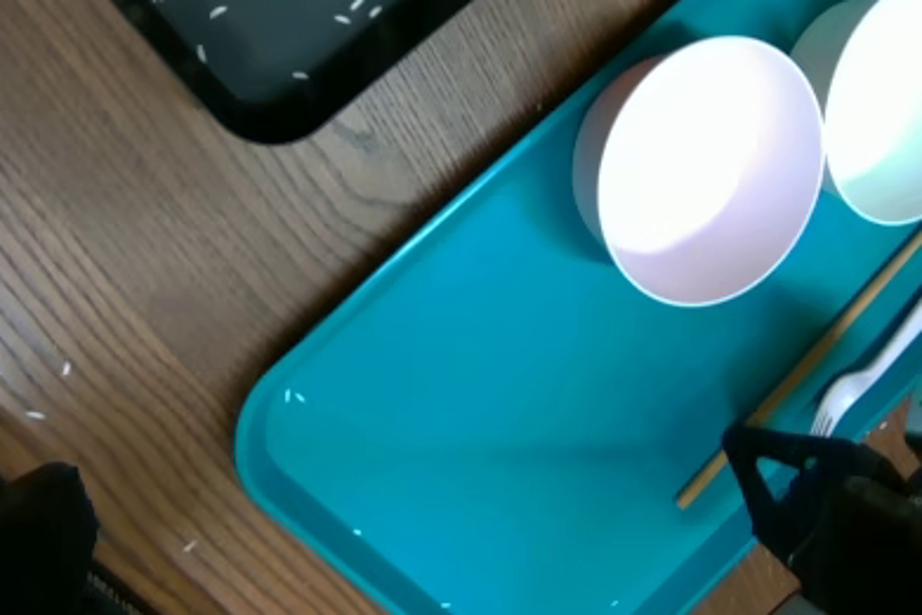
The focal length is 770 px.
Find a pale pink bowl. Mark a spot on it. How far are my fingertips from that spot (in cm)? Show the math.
Where the fingertips would meet: at (448, 506), depth ≈ 9.5 cm
Pale pink bowl: at (699, 147), depth ≈ 36.8 cm
Ahead = object depth - fingertip depth = 36.8 - 9.5 = 27.3 cm
Right of the fingertips ≈ 11.8 cm
Down from the fingertips ≈ -7.6 cm
Straight-line distance = sqrt(ahead^2 + right^2 + down^2) = sqrt(27.3^2 + 11.8^2 + (-7.6)^2) = 30.7 cm
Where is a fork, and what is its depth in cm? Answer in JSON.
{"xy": [845, 389], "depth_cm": 46.5}
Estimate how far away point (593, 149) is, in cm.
32.5
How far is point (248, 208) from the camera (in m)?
0.32
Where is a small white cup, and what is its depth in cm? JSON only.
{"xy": [897, 55], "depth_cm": 38.8}
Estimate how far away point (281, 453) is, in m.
0.35
